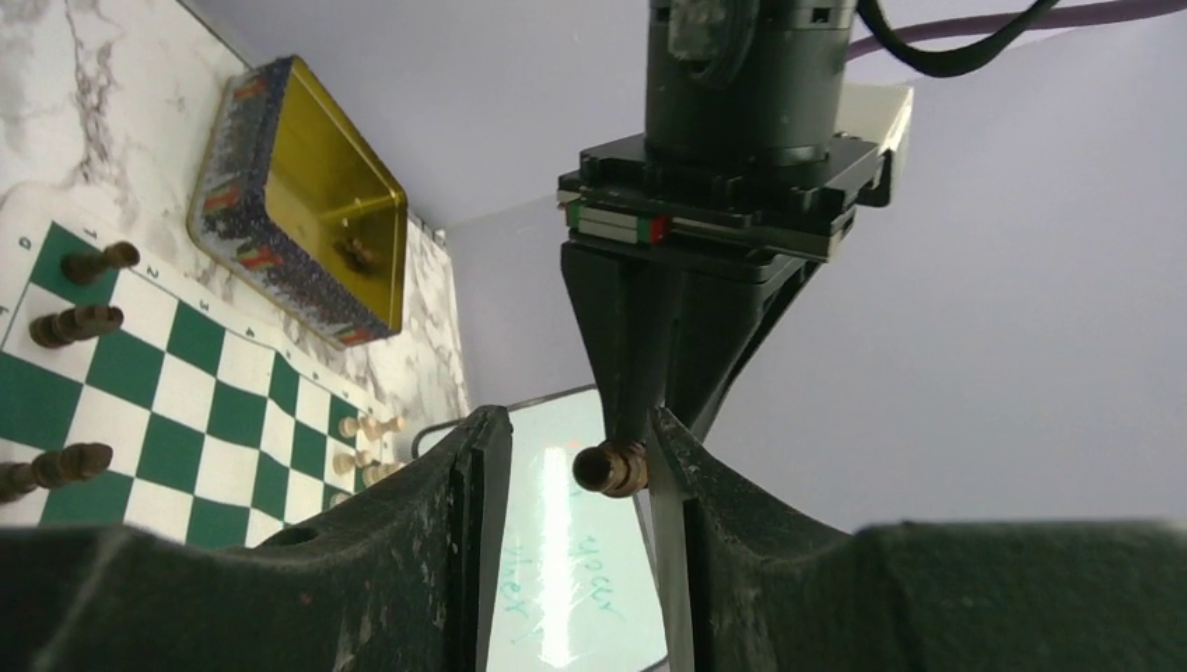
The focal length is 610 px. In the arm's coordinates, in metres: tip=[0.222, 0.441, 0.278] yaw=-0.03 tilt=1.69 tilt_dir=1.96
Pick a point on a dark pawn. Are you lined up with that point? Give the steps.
Dark pawn: pixel (84, 265)
Going straight down, the gripper lands: left of the picture
Gap right in the picture ≈ -0.059 m, ignoring height (the point only appears right of the landing spot because of the viewpoint)
Gap up in the picture ≈ 0.159 m
Picture right, in the arm's axes = (cos(yaw), sin(yaw)) = (cos(-0.03), sin(-0.03)) = (1.000, -0.030)
Picture up, in the arm's axes = (-sin(yaw), cos(yaw)) = (0.030, 1.000)
Move = gap right × picture right + gap up × picture up = -0.059 × (1.000, -0.030) + 0.159 × (0.030, 1.000) = (-0.054, 0.161) m
New position = tip + move = (0.222, 0.441) + (-0.054, 0.161) = (0.168, 0.602) m
Length of the move = √((-0.054)² + 0.161²) = 0.170 m
Lined up (within 0.02 m)? 0.170 ≥ 0.02, so no
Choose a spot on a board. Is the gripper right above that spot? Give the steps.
Board: pixel (212, 406)
Going straight down, the gripper lands: left of the picture
Gap right in the picture ≈ 0.041 m
Gap up in the picture ≈ 0.187 m
Picture right, in the arm's axes = (cos(yaw), sin(yaw)) = (cos(-0.03), sin(-0.03)) = (1.000, -0.030)
Picture up, in the arm's axes = (-sin(yaw), cos(yaw)) = (0.030, 1.000)
Move = gap right × picture right + gap up × picture up = 0.041 × (1.000, -0.030) + 0.187 × (0.030, 1.000) = (0.047, 0.186) m
New position = tip + move = (0.222, 0.441) + (0.047, 0.186) = (0.269, 0.627) m
Length of the move = √(0.047² + 0.186²) = 0.192 m
Lined up (within 0.02 m)? 0.192 ≥ 0.02, so no
